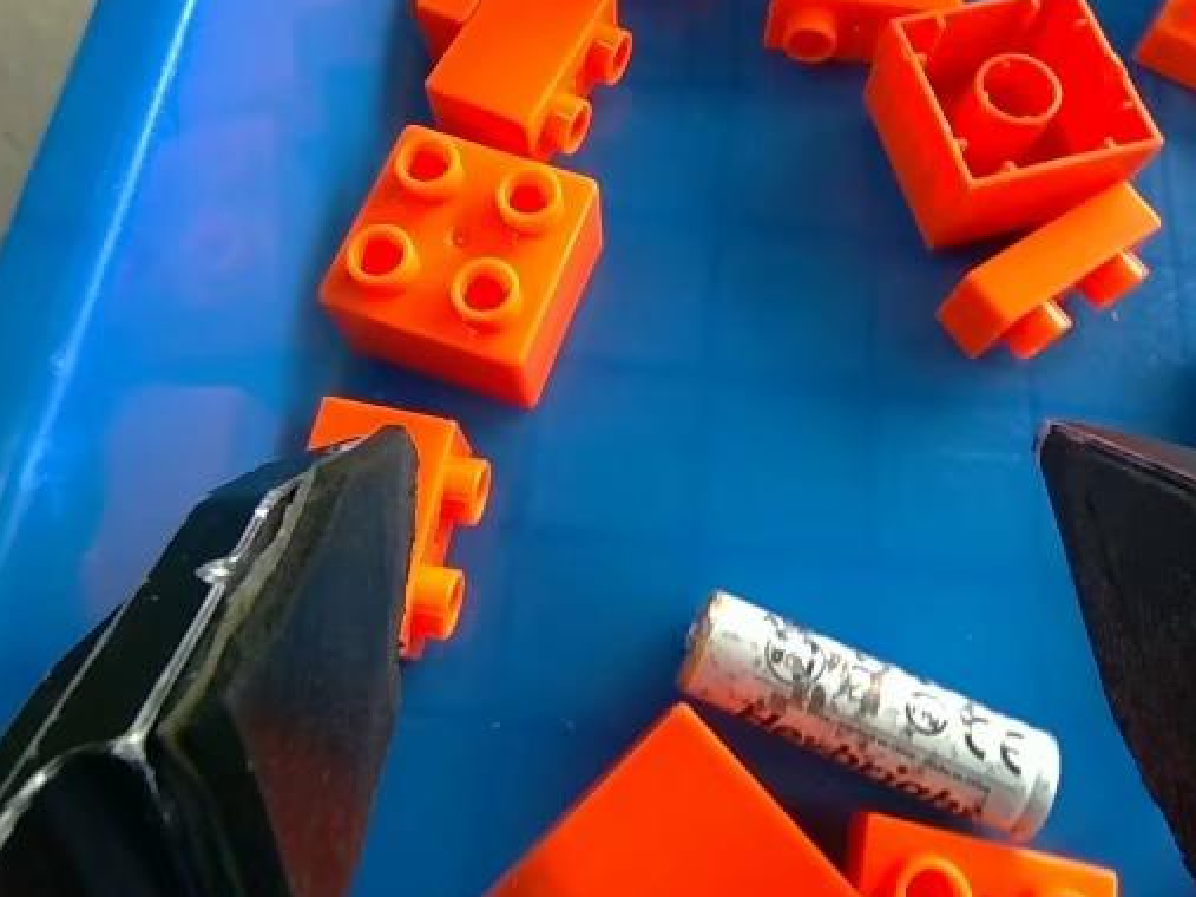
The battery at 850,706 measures 13 mm across.
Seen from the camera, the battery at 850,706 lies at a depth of 115 mm.
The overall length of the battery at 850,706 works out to 47 mm.
